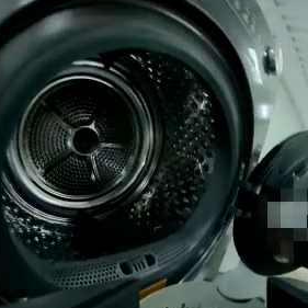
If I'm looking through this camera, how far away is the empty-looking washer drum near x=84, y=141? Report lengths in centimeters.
Estimated at 60.6 centimeters.

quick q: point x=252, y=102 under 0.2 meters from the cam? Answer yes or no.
no

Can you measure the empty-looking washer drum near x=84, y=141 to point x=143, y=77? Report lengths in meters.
Straight line: 0.305 meters.

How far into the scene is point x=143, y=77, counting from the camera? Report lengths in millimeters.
About 624 millimeters.

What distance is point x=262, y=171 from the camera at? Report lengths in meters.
It's roughly 0.309 meters from the lens.

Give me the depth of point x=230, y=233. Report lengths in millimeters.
I'd say 374 millimeters.

